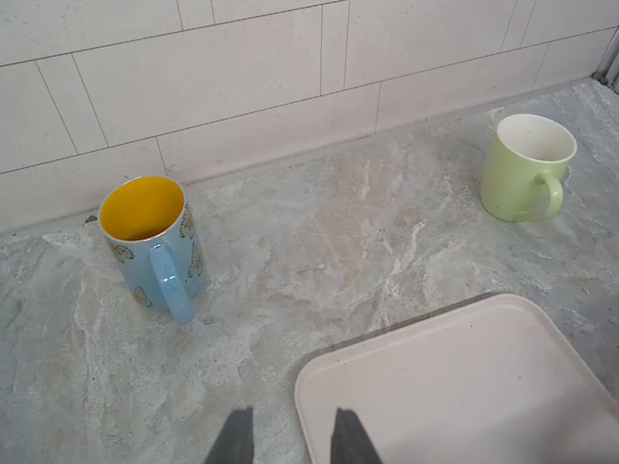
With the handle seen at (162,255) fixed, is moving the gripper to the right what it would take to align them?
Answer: No
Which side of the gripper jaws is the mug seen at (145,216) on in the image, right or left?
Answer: left
